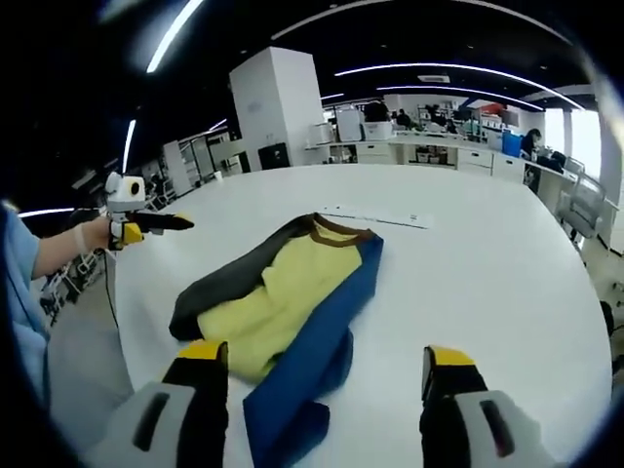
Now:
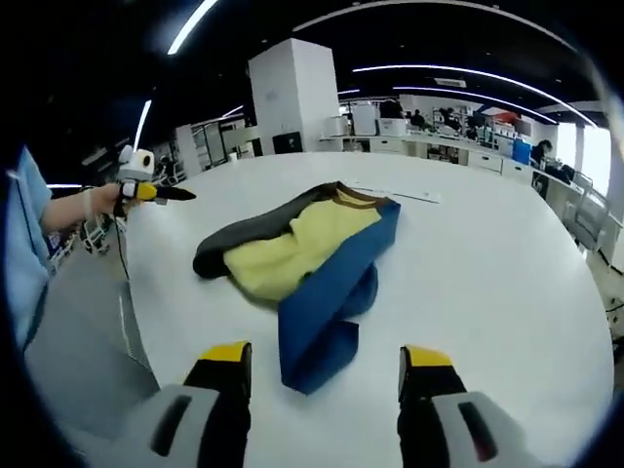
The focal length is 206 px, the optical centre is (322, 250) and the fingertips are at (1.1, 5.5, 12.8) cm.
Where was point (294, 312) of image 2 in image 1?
[263, 403]
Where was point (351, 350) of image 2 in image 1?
[320, 434]
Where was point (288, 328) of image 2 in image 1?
[256, 422]
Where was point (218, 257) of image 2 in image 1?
[193, 321]
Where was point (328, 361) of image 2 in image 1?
[296, 449]
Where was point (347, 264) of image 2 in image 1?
[320, 338]
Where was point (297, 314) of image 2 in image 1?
[266, 405]
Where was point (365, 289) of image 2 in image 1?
[337, 366]
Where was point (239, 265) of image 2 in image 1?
[212, 334]
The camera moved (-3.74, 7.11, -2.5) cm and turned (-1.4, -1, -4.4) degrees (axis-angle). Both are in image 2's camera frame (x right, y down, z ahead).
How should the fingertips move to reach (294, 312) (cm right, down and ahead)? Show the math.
In image 1: (263, 403)
Lens distortion: too large to triangulate
Estimated depth ≈ 15.4 cm
Right of the camera ≈ -2.1 cm
Down from the camera ≈ 4.8 cm
Offset = (right, down, depth) − fingertips = (-2.1, 4.8, 15.4) − (1.1, 5.5, 12.8) = (-3.2, -0.7, 2.6) cm
Between the fingers? no
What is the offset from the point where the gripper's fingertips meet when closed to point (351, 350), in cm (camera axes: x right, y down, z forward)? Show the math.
In image 1: (320, 434)
Lens distortion: too large to triangulate
Estimated depth ≈ 15.9 cm
Right of the camera ≈ 2.5 cm
Down from the camera ≈ 8.4 cm
Offset = (right, down, depth) − fingertips = (2.5, 8.4, 15.9) − (1.1, 5.5, 12.8) = (1.4, 2.9, 3.1) cm
Between the fingers? no
